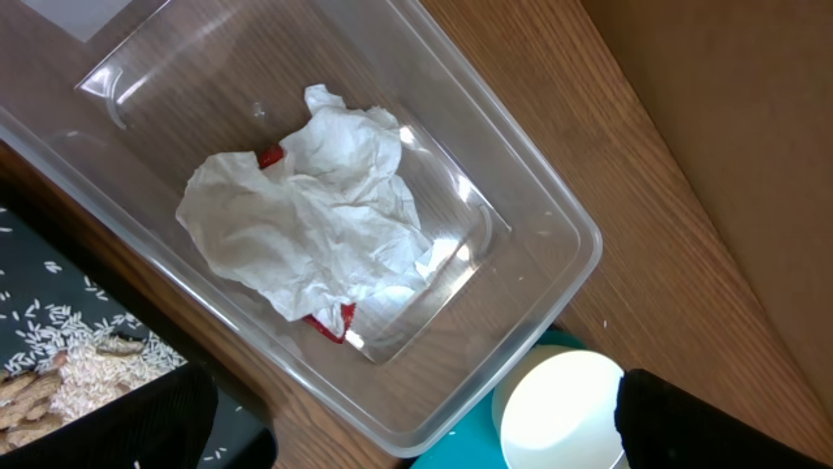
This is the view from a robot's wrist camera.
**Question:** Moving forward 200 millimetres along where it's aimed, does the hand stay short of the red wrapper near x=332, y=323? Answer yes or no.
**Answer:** No.

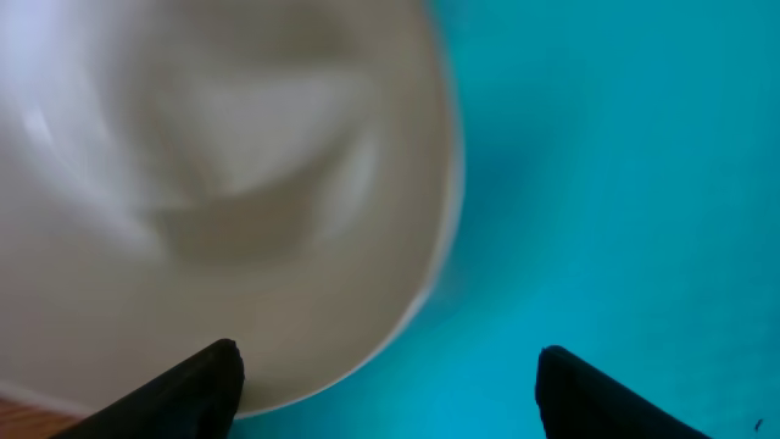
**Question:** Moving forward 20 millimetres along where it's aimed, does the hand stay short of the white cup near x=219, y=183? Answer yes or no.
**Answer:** Yes.

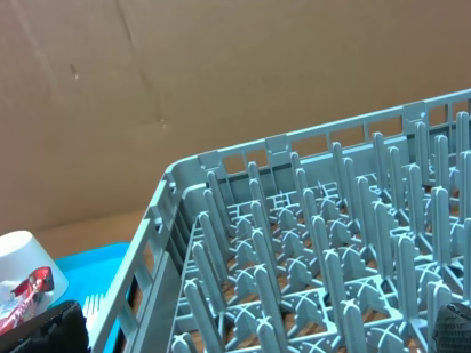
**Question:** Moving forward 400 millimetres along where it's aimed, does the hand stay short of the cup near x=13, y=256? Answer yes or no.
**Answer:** No.

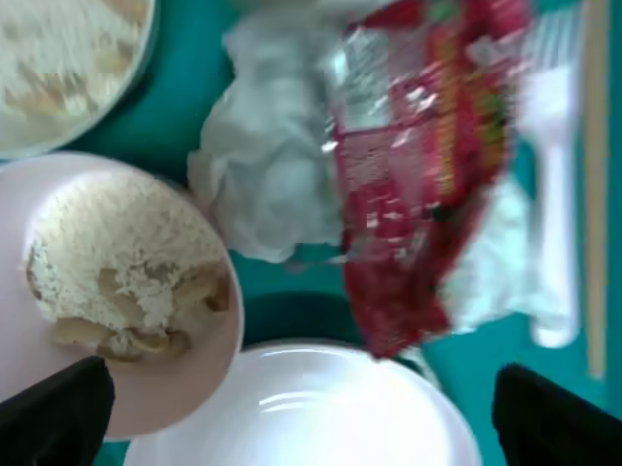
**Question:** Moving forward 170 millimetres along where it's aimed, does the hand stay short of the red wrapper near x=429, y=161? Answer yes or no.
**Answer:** No.

